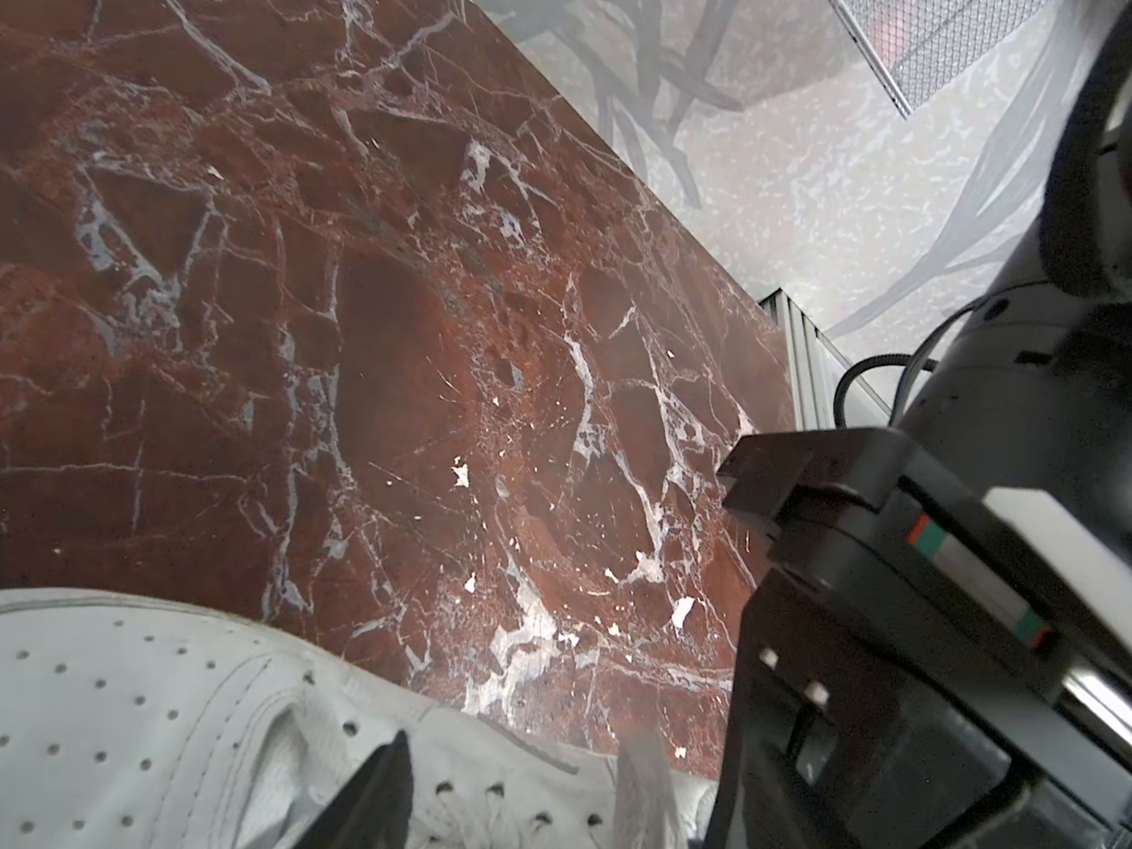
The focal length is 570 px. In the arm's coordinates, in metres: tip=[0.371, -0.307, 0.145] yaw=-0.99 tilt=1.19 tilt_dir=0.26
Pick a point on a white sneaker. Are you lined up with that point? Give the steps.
White sneaker: pixel (56, 767)
Spot straight below the gripper: (433, 807)
Offset right in the picture ≈ -0.069 m
Offset up in the picture ≈ 0.004 m
Picture right, in the arm's axes = (cos(yaw), sin(yaw)) = (cos(-0.99), sin(-0.99)) = (0.549, -0.836)
Picture up, in the arm's axes = (-sin(yaw), cos(yaw)) = (0.836, 0.549)
Move = offset right · picture right + offset up · picture up = -0.069 · (0.549, -0.836) + 0.004 · (0.836, 0.549) = (-0.035, 0.060) m
Target = tip + move = (0.371, -0.307) + (-0.035, 0.060) = (0.336, -0.247) m
Distance to move = √((-0.035)² + 0.060²) = 0.069 m
Lined up (within 0.02 m)? 0.069 ≥ 0.02, so no
